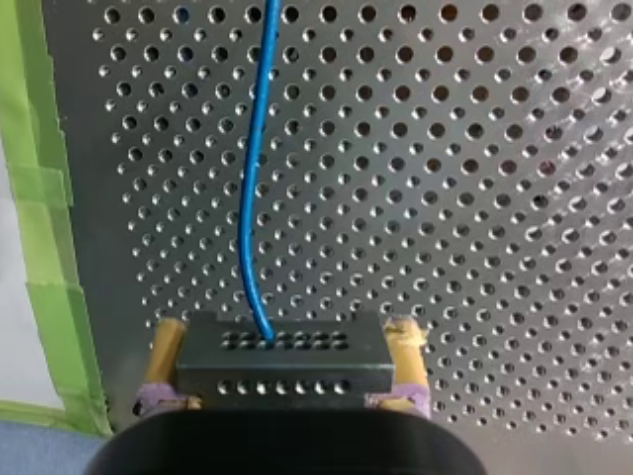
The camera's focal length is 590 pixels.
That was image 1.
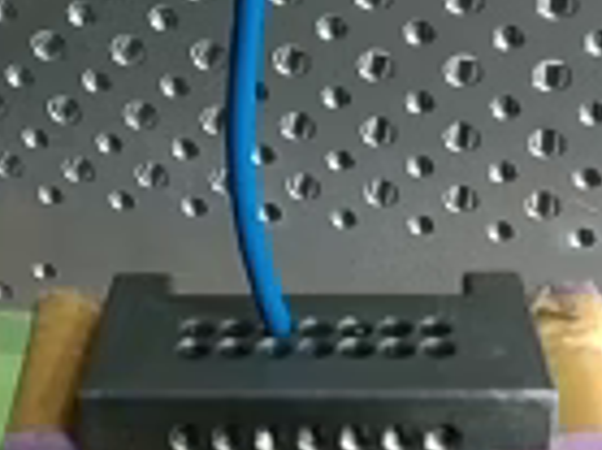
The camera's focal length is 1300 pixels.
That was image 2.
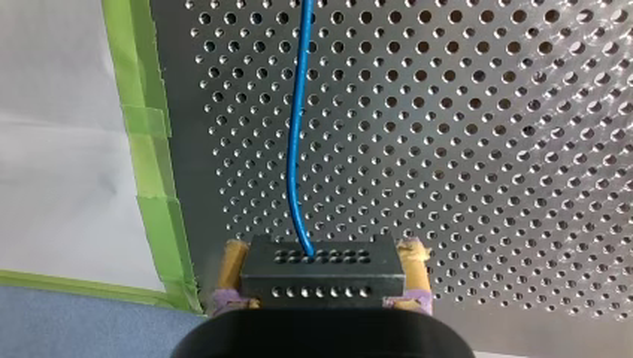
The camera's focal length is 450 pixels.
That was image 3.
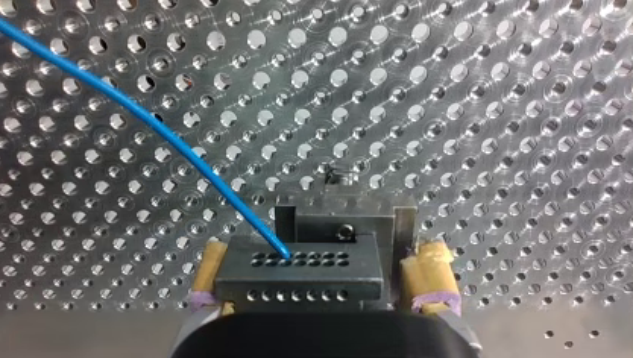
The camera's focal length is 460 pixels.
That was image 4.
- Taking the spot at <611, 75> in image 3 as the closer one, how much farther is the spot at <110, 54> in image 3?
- Close to 6.0 centimeters.
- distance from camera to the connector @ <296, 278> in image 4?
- The connector @ <296, 278> in image 4 sits about 11.0 centimeters away.
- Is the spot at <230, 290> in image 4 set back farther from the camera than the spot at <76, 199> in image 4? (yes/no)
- No
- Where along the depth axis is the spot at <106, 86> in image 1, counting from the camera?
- It's about 34.4 centimeters away.
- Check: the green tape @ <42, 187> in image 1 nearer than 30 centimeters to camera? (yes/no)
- No
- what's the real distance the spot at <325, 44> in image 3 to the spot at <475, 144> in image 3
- Straight line: 13.6 centimeters.
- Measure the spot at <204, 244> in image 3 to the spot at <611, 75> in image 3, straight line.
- That's roughly 36.9 centimeters.
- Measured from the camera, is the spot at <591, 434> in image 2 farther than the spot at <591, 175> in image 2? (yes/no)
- No
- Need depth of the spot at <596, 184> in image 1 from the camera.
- I'd estimate 34.2 centimeters.
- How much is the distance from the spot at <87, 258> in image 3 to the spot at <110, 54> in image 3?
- I'd say 24.7 centimeters.
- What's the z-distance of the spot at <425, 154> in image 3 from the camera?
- 35.7 centimeters, roughly.
